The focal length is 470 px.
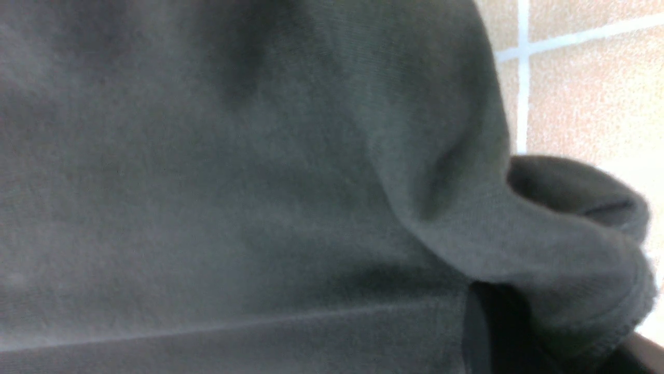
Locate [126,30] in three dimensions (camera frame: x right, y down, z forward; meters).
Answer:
(-0.050, -0.039, 0.111)

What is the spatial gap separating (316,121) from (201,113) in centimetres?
2.8

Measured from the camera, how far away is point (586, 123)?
0.145m

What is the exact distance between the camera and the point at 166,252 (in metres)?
0.123

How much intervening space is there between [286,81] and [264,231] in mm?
38

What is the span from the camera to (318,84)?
0.113 m

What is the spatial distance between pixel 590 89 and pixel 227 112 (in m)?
0.104

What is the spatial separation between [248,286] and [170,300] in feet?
0.072

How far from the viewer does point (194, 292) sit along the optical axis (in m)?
0.126

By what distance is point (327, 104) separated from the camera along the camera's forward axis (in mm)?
113

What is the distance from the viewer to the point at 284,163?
4.59 inches

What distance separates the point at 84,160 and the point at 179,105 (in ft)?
0.095

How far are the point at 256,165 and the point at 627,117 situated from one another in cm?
11.3

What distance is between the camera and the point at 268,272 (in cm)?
12.3

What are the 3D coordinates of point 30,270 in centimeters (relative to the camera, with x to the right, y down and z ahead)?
(-8.3, 2.0, 12.6)

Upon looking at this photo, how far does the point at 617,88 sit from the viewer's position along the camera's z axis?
139 mm

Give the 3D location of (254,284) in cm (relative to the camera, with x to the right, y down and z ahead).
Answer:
(-2.3, 2.3, 12.4)

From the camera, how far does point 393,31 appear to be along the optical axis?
0.101m
